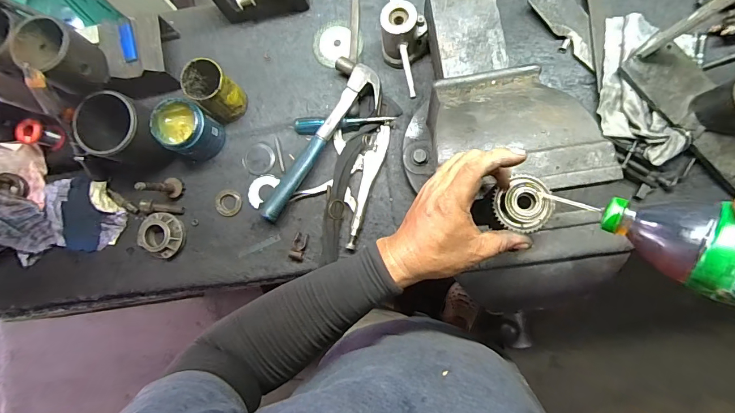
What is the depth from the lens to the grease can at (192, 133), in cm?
69.2
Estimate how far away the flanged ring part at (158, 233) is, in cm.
72.6
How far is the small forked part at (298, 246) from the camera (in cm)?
70.1
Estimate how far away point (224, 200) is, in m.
0.726
